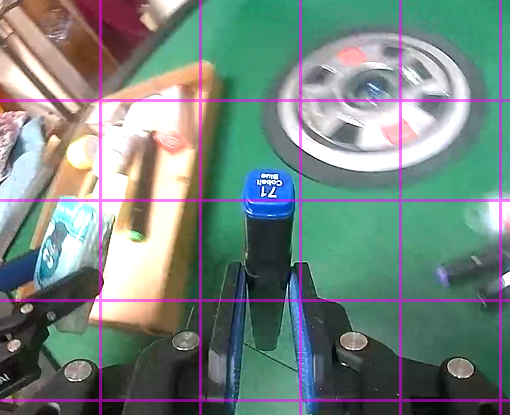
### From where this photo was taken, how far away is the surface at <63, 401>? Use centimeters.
5.8cm

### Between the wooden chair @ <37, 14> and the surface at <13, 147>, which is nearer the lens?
the wooden chair @ <37, 14>

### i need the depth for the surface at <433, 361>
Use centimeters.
19.3cm

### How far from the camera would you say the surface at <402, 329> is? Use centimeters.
21.3cm

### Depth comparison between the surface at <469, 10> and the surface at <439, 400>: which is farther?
the surface at <469, 10>

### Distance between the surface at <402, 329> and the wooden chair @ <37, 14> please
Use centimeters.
124.5cm

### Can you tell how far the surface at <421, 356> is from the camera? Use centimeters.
19.8cm

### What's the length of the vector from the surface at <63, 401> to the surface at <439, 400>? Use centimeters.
8.1cm

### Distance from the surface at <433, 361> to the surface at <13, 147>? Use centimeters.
181.9cm

